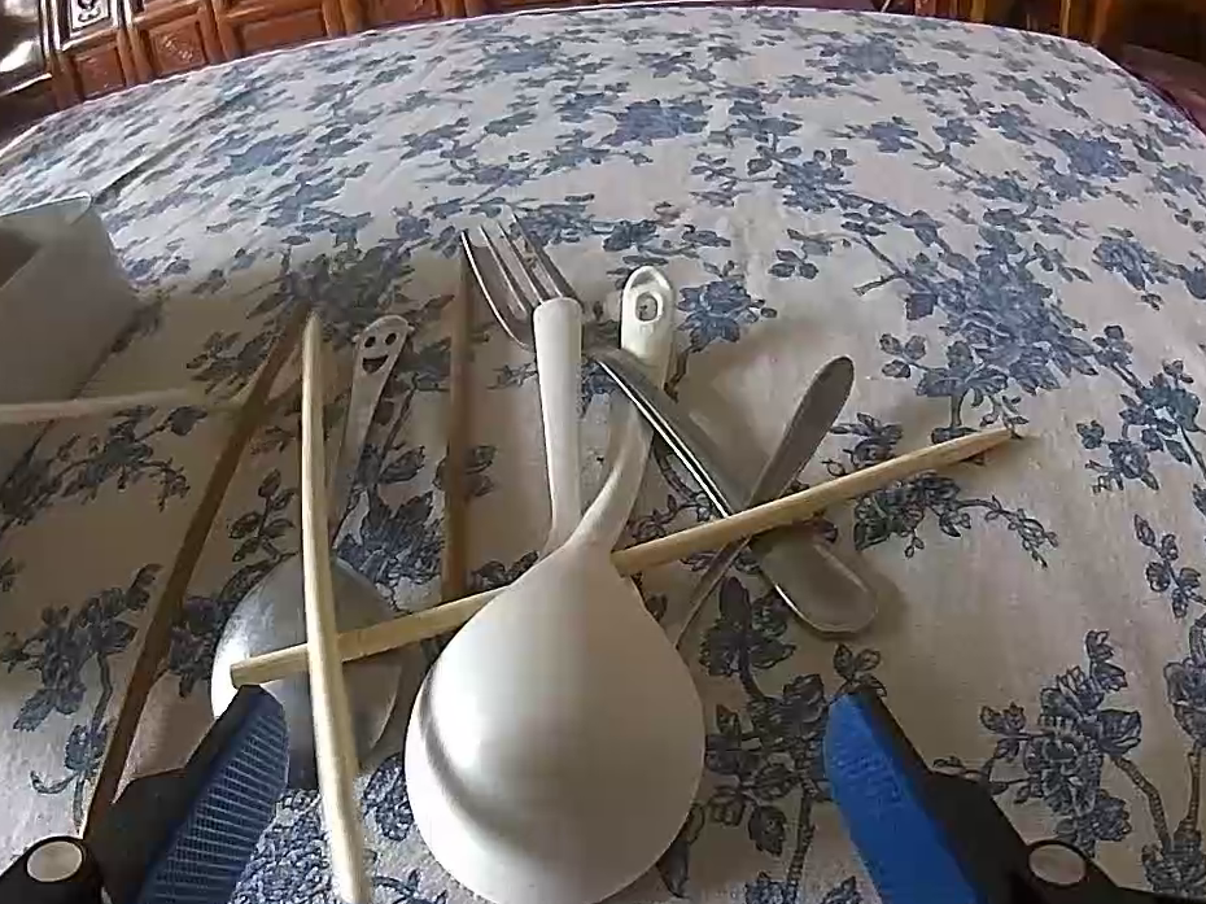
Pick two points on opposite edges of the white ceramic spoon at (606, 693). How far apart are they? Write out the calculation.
True span ≈ 4.8 cm
Edge pixels: (490, 604), (701, 765)
Span in pixels = sqrt((701 - 490)^2 + (765 - 604)^2) = 265 px
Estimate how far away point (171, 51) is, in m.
1.252
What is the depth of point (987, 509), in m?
0.172
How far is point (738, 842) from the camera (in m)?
0.129
